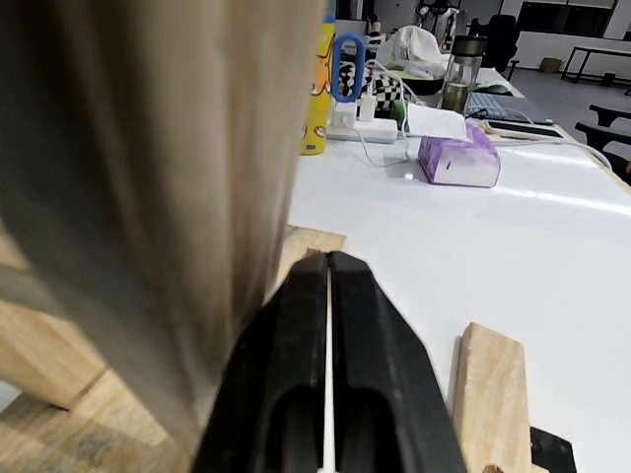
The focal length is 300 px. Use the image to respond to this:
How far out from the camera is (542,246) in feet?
1.101

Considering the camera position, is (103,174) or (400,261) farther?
(400,261)

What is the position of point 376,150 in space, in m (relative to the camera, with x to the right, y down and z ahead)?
(0.107, -0.196, 0.584)

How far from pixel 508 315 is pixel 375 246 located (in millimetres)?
135

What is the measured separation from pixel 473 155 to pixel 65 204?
48.0 centimetres

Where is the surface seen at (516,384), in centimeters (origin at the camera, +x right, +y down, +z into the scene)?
(11.9, 8.2, 18.3)

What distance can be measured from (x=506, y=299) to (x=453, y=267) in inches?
2.10

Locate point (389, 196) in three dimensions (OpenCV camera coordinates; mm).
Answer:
(98, -77, 425)

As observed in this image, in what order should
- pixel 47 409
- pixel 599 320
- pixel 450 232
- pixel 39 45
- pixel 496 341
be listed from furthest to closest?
pixel 450 232
pixel 599 320
pixel 496 341
pixel 47 409
pixel 39 45

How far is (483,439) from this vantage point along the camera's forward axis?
156mm

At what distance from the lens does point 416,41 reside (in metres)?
1.375

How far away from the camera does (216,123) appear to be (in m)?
0.059

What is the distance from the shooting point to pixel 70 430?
159 millimetres

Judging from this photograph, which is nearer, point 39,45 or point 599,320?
point 39,45

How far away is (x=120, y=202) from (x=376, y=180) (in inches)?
17.20

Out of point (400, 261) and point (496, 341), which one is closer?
point (496, 341)

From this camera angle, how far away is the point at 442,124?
0.461 metres

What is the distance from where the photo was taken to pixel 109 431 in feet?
0.524

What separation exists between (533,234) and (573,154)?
1.262ft

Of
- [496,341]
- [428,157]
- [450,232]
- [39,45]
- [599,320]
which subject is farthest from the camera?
[428,157]

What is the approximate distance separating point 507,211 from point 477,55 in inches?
15.52

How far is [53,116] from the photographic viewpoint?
0.168 ft

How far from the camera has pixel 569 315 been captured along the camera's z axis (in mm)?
254
